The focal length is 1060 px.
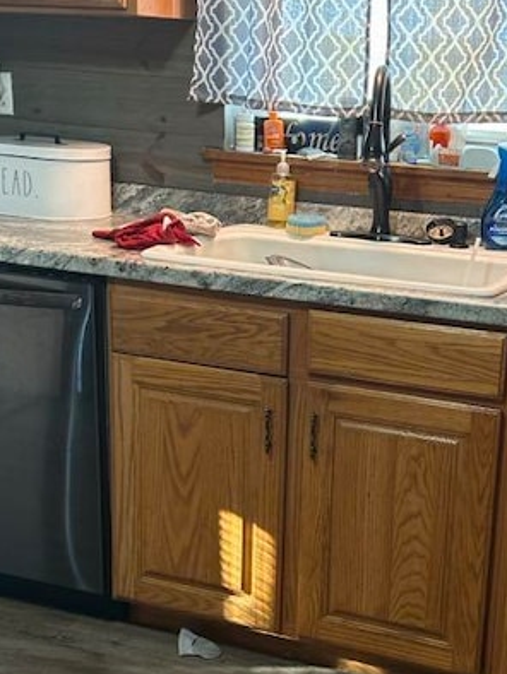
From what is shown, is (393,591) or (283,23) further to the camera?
(283,23)

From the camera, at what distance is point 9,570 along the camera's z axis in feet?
8.60

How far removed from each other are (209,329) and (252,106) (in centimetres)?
75

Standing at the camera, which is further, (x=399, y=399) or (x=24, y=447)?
(x=24, y=447)

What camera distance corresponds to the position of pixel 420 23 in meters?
2.48

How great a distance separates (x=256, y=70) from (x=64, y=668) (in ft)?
4.93

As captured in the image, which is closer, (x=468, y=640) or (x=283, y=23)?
(x=468, y=640)

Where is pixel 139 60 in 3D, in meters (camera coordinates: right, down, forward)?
(-0.30, -0.73, 2.85)

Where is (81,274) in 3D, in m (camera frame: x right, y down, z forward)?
(-0.37, -0.13, 2.35)

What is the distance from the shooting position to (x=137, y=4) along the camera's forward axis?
8.29ft

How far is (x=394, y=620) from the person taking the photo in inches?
87.5

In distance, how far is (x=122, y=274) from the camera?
90.4 inches

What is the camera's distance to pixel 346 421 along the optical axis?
2.17 m

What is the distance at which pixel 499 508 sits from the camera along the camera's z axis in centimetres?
207

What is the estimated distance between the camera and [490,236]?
8.03 feet

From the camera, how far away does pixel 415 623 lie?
2.20 m

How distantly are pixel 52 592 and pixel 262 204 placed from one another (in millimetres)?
1112

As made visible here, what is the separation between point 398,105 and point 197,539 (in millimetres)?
1139

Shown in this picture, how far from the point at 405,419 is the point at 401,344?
157 millimetres

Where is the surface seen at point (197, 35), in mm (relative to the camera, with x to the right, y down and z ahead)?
(-137, -765, 2722)

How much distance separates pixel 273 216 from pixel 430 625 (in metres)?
1.07
